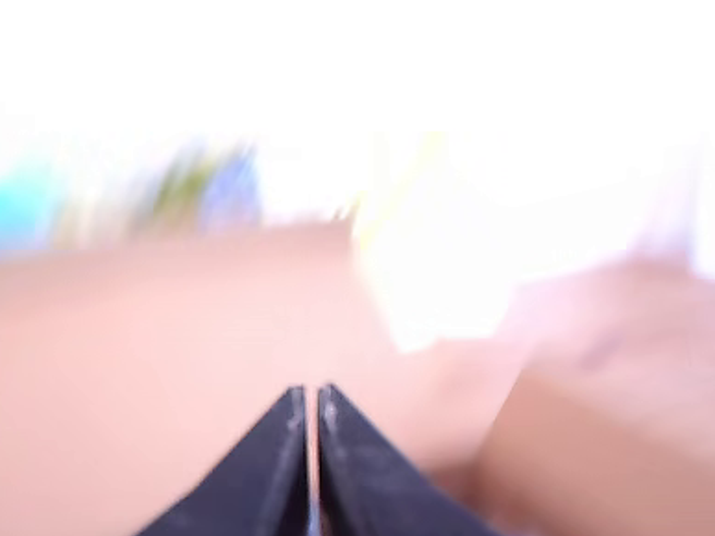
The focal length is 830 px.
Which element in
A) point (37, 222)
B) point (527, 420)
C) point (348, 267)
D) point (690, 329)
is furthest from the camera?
point (690, 329)

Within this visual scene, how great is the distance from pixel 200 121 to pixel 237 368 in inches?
13.90

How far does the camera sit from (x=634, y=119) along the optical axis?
100.1 cm

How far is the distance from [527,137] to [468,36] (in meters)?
0.13

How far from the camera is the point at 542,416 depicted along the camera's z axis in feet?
1.29

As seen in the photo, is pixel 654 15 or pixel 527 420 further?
pixel 654 15

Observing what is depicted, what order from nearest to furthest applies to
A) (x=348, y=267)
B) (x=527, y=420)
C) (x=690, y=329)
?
(x=527, y=420)
(x=348, y=267)
(x=690, y=329)

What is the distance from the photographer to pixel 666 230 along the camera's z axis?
105.2cm

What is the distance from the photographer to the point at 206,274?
1.391ft

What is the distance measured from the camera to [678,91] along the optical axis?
39.66 inches

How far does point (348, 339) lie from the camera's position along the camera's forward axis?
42.5cm

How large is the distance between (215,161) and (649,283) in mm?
477

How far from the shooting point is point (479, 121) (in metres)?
0.89

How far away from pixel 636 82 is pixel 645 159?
94 mm

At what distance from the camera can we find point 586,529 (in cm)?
36.5

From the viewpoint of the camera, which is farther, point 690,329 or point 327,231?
point 690,329

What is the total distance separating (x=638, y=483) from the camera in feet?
1.15

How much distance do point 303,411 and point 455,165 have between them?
660mm

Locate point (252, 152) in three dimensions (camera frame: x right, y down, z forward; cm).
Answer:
(-8.8, -9.7, 68.9)

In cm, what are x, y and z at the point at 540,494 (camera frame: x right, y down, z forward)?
(8.1, 10.0, 38.6)

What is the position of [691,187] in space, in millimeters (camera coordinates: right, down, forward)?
(407, -100, 1065)

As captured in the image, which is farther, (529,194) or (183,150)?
(529,194)

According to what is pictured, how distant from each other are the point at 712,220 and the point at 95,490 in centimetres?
93.1
